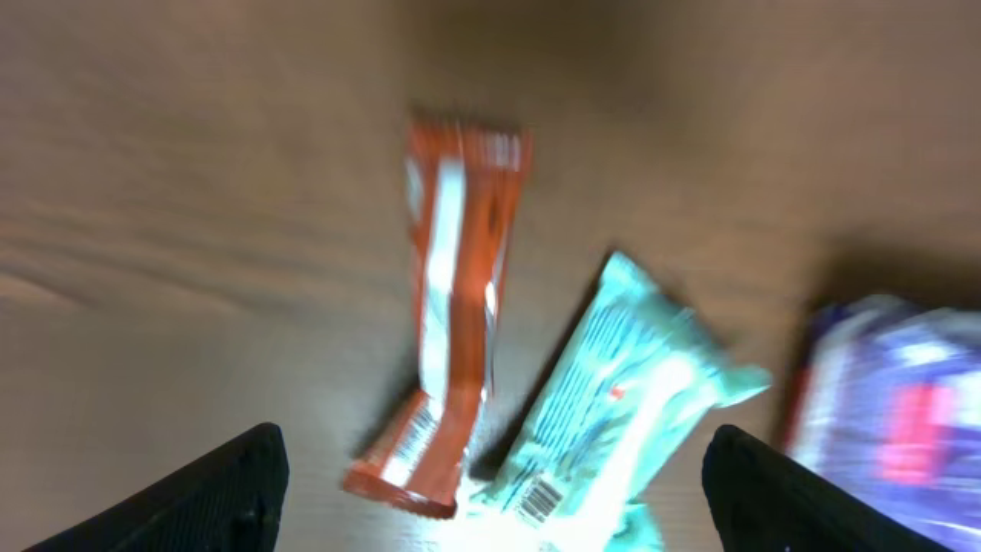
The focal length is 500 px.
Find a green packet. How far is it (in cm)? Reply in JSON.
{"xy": [641, 376], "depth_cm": 19.4}
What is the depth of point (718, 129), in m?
0.213
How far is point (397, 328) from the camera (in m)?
0.220
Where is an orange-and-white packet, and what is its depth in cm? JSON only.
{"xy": [468, 163], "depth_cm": 19.5}
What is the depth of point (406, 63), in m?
0.205
